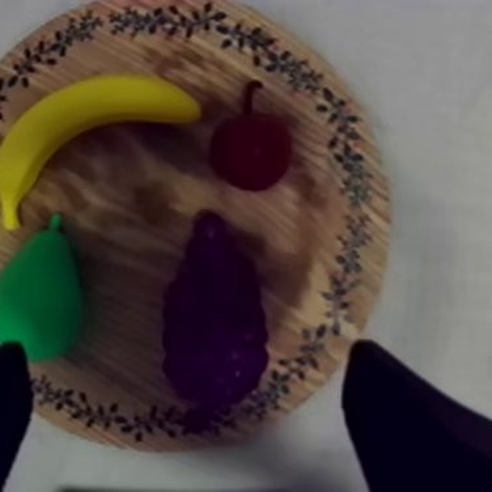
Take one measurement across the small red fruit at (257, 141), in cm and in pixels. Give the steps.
Real size ≈ 4.1 cm
Endpoints: (228, 121), (289, 163)
Size in the image = sqrt((289 - 228)^2 + (163 - 121)^2) = 74 px
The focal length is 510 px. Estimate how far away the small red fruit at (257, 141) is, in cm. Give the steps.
Depth = focal length * real size / size in the image = 510 * 4.1 / 74 = 28.3 cm
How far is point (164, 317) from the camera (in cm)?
29.1
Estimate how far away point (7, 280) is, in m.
0.28
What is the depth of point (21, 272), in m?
0.28
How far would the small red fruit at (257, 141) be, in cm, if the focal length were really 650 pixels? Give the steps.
Depth = focal length * real size / size in the image = 650 * 4.1 / 74 = 36.0 cm
